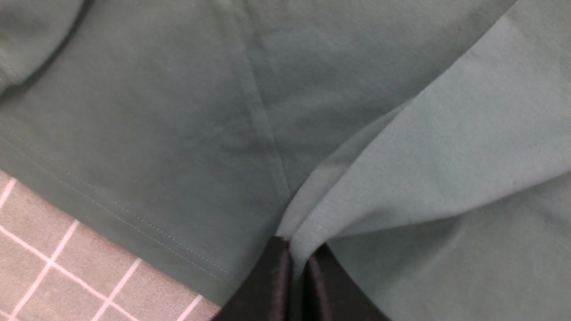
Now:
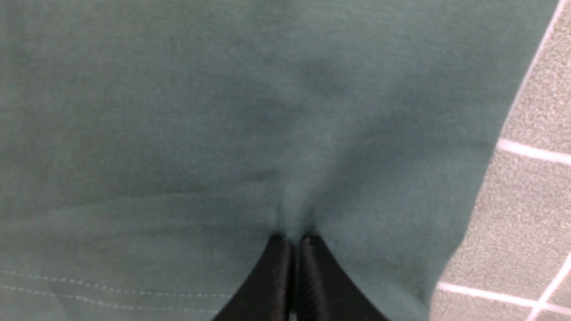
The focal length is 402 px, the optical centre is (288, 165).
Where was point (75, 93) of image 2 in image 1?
out of view
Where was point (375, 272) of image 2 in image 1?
out of view
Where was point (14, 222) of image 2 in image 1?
out of view
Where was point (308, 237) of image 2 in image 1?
on the gripper
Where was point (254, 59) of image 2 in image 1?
out of view
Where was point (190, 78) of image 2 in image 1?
out of view
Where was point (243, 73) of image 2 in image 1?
out of view
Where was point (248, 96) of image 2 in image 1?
out of view
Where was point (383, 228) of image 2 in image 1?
out of view
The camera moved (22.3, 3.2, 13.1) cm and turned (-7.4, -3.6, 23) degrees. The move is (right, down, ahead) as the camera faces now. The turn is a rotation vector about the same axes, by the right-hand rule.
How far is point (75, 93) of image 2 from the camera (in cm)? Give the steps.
Same point in image 1: out of view, so can't triangulate
Depth ~ 9.6 cm
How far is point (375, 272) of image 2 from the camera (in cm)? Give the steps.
Same point in image 1: out of view, so can't triangulate
Depth ~ 12.1 cm
